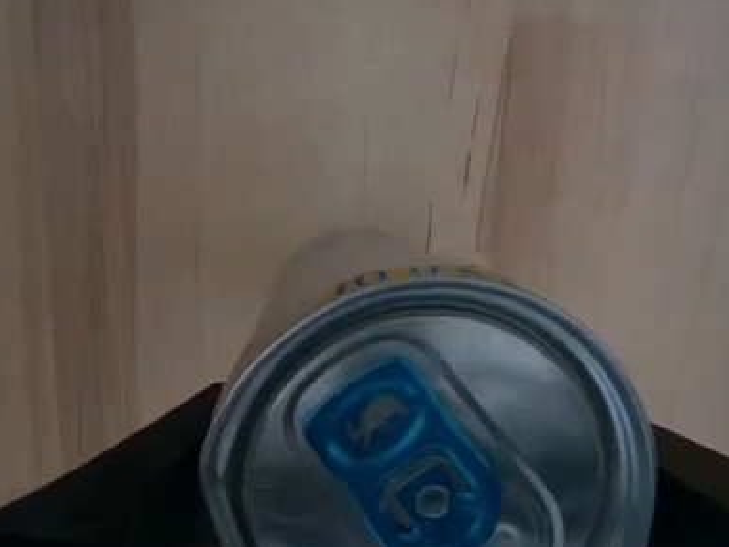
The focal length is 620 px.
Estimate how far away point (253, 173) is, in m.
0.187
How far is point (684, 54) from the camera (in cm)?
19.3
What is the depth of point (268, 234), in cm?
19.3
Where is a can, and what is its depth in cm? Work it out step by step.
Position in the image: (427, 461)
Opposite edges: (207, 438), (651, 444)
Size in pixels = sqrt((651 - 207)**2 + (444 - 438)**2) = 444 px
Physical size ~ 5.5 cm
Distance from the camera = focal length * physical size / size in pixels = 620 * 5.5 / 444 = 7.7 cm
